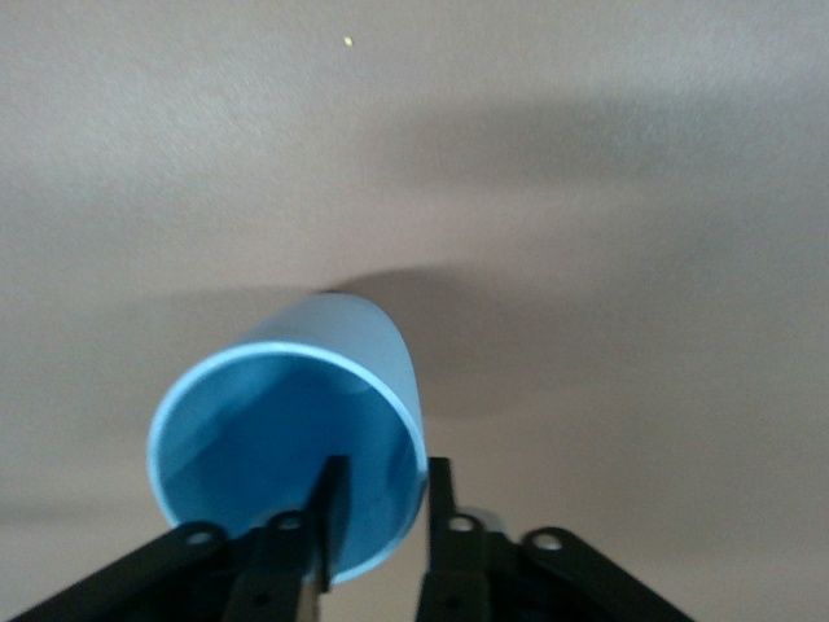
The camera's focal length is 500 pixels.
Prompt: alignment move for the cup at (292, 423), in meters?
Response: 0.042 left / 0.014 up

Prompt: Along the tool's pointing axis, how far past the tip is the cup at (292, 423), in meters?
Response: 0.045

